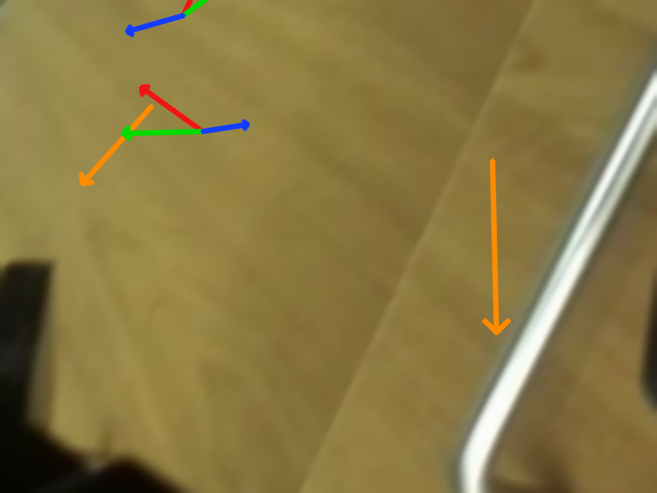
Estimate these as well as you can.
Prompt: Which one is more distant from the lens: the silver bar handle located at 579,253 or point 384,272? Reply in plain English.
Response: Between point 384,272 and the silver bar handle located at 579,253, the one that lies farther from the camera is point 384,272.

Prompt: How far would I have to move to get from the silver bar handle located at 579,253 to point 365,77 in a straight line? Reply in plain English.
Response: The silver bar handle located at 579,253 and point 365,77 are 18.1 cm apart.

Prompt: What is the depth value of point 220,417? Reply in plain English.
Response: Measured from the camera, point 220,417 is 40.6 cm away.

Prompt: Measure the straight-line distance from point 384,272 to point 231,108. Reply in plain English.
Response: The vector from point 384,272 to point 231,108 has a length of 13.9 cm.

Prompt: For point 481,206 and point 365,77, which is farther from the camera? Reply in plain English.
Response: In this photo, of point 481,206 and point 365,77, the more distant one is point 365,77.

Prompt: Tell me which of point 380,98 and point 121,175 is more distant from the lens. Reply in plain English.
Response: When point 380,98 and point 121,175 are compared by camera distance, the farther is point 121,175.

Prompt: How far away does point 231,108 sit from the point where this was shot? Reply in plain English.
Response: The estimated depth of point 231,108 from the camera is 45.5 cm.

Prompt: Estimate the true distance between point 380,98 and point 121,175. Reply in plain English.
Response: The estimated distance from point 121,175 to point 380,98 is 20.5 cm.

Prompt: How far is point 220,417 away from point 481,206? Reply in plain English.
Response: The Euclidean distance from point 220,417 to point 481,206 measures 16.5 cm.

